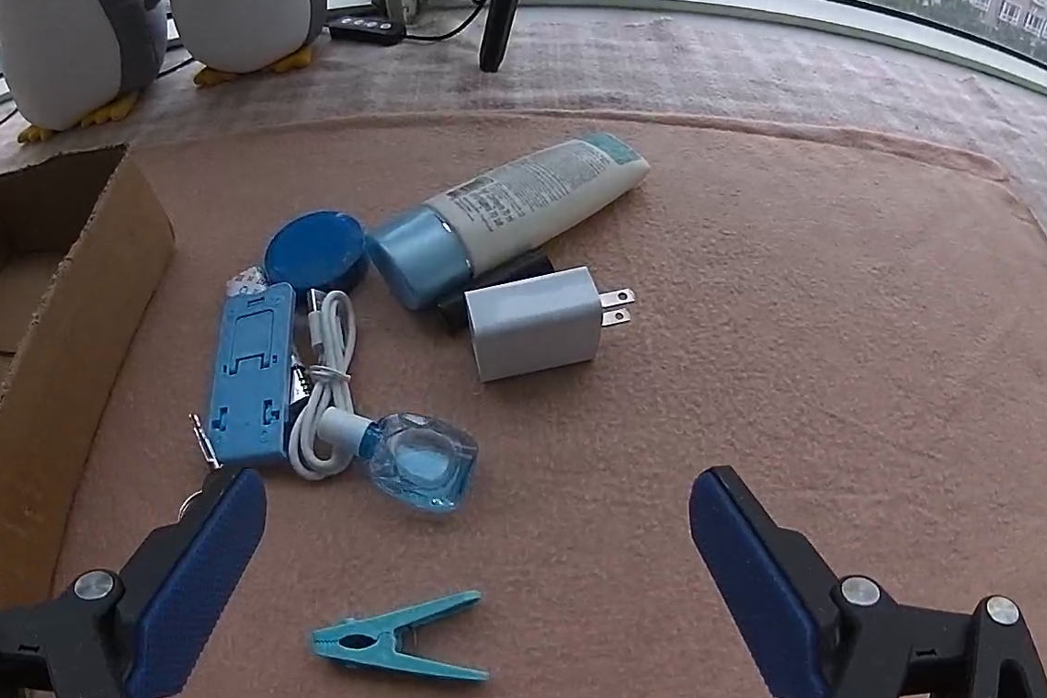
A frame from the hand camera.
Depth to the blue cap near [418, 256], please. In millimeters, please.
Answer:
226 mm
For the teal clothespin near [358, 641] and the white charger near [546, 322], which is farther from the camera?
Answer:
the white charger
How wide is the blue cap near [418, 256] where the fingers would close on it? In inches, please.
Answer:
1.3 in
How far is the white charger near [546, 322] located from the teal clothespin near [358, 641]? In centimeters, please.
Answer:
12.5 cm
